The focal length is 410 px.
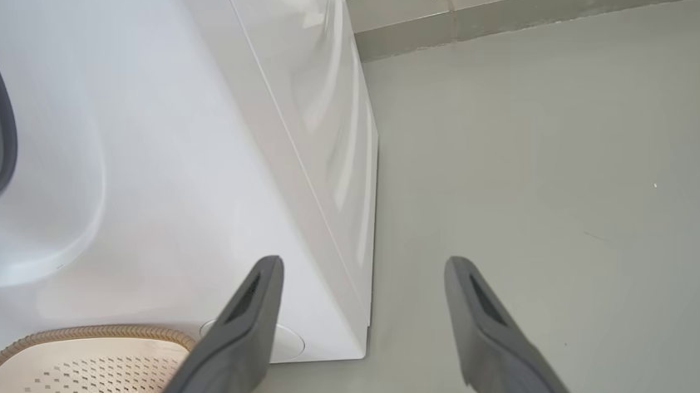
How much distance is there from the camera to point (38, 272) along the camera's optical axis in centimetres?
36.6

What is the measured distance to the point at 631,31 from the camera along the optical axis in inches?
33.17

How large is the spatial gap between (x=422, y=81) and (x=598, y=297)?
1.936ft

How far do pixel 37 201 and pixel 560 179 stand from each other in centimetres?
62.2

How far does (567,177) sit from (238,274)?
0.497m

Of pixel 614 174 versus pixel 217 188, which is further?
pixel 614 174

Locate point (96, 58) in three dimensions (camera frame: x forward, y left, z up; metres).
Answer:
(0.218, 0.131, 0.071)

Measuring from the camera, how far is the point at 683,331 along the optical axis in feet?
1.326

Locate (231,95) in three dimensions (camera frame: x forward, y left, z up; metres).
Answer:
(0.232, 0.065, 0.055)

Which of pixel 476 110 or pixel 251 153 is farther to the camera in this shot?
pixel 476 110

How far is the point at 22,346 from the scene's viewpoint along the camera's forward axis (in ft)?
1.402

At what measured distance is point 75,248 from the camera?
343 millimetres

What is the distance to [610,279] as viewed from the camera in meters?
0.467

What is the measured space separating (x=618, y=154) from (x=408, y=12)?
1.942 ft

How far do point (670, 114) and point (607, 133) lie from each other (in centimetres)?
10.2

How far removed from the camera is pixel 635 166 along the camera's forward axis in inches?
23.03

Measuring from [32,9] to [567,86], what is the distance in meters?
0.789

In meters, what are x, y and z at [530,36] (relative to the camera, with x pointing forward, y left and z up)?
(0.924, -0.393, 0.346)

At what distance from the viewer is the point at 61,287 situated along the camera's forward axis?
0.372 meters

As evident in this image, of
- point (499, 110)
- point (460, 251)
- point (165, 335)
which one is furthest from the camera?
point (499, 110)

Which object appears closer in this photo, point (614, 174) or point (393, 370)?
point (393, 370)

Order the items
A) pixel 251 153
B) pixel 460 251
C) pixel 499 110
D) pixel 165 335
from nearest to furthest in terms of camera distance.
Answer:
pixel 251 153 → pixel 165 335 → pixel 460 251 → pixel 499 110

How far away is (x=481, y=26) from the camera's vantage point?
37.49 inches
